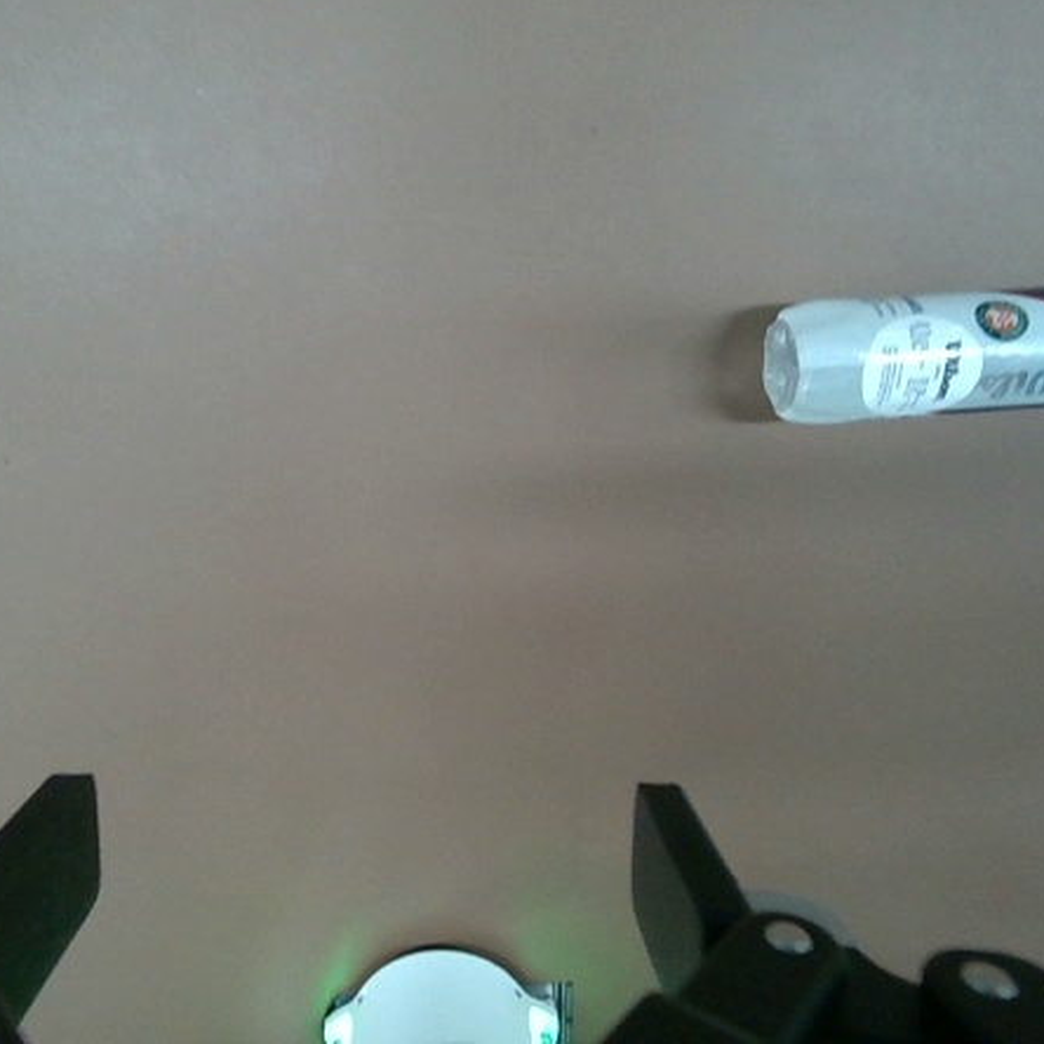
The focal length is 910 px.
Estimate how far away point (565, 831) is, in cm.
69.7
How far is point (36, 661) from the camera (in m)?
0.655
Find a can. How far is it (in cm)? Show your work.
Location: (953, 351)
Edges: (963, 291), (971, 411)
Size in the image = √((971 − 963)² + (411 − 291)²) = 120 px
Real size ≈ 7.1 cm
Distance = focal length × real size ÷ size in the image = 910 × 7.1 ÷ 120 = 53.8 cm
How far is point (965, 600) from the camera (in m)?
0.647
